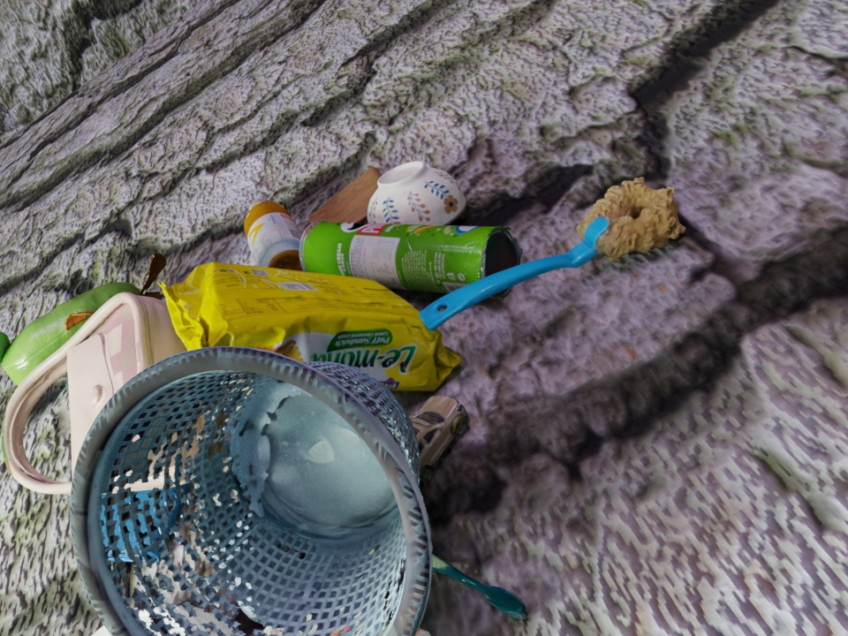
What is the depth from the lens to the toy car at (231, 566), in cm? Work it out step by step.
Edges: (241, 514), (255, 632)
Actual size across the view: about 10.1 cm
Size in the image = sqrt((255 - 241)^2 + (632 - 514)^2) = 119 px
Focal length: about 810 px
Distance from the camera = focal length * actual size / size in the image = 810 * 10.1 / 119 = 68.7 cm
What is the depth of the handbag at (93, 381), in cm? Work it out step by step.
Edges: (160, 300), (14, 479)
Actual size across the view: about 23.7 cm
Size in the image = sqrt((160 - 14)^2 + (479 - 300)^2) = 231 px
Distance from the camera = focal length * actual size / size in the image = 810 * 23.7 / 231 = 83.1 cm
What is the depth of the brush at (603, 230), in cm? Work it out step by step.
Edges: (420, 311), (679, 217)
Actual size across the view: about 24.2 cm
Size in the image = sqrt((679 - 420)^2 + (311 - 217)^2) = 276 px
Distance from the camera = focal length * actual size / size in the image = 810 * 24.2 / 276 = 71.0 cm
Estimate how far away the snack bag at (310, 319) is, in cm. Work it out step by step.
Edges: (164, 298), (461, 357)
Actual size across the view: about 27.7 cm
Size in the image = sqrt((461 - 164)^2 + (357 - 298)^2) = 303 px
Distance from the camera = focal length * actual size / size in the image = 810 * 27.7 / 303 = 74.0 cm
